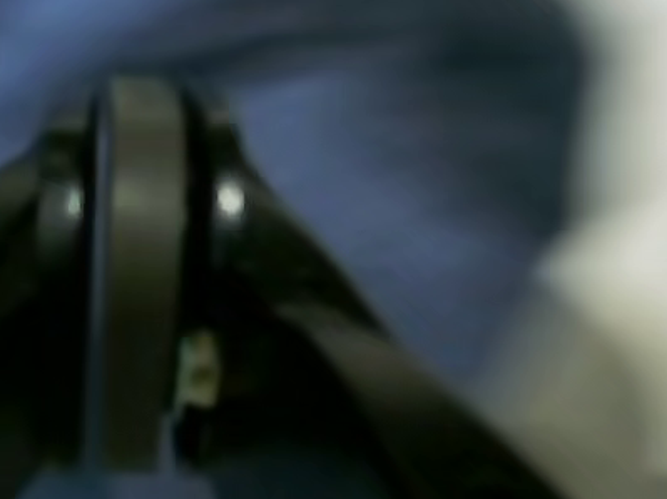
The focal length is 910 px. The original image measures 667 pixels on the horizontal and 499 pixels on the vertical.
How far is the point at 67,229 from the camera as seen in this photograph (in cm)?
8.9

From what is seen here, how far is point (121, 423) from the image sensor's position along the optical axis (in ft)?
0.310

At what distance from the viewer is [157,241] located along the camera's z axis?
91mm

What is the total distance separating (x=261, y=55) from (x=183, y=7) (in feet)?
0.073

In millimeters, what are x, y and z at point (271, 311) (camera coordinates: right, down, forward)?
(-6, 5, 82)

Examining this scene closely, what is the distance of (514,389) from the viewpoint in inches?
9.02

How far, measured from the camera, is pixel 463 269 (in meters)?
0.229

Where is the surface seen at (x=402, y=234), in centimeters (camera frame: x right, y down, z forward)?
(1.5, -0.4, 22.3)

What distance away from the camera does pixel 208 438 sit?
0.098m

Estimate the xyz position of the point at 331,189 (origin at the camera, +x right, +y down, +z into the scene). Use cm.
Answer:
(-0.2, -1.4, 21.9)

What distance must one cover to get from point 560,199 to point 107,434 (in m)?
0.173

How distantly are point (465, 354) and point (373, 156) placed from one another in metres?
0.051

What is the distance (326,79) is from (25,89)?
0.238 feet

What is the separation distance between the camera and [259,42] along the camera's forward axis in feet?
0.721

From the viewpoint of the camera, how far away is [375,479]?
6.8 centimetres

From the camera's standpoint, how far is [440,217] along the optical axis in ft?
0.749
